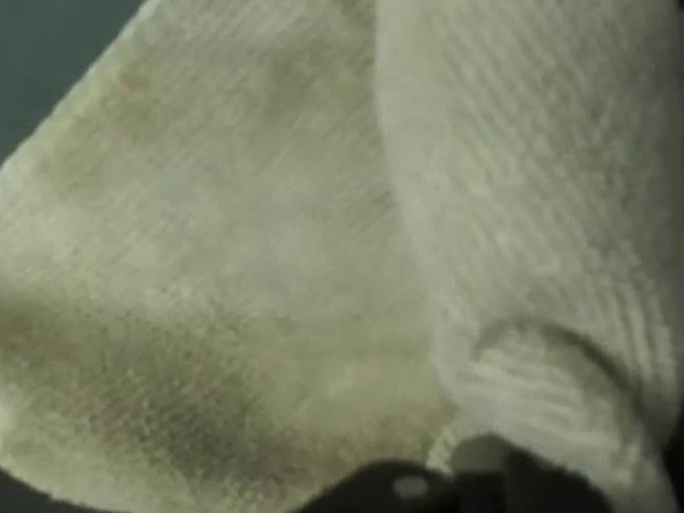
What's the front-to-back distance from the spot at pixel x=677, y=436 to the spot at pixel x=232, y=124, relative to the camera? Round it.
1 inch.
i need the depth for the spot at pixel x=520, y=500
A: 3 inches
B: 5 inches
B: 5 inches
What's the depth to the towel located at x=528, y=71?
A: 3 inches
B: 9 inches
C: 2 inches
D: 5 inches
D: 5 inches
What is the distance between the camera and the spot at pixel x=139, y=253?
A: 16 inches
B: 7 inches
B: 7 inches
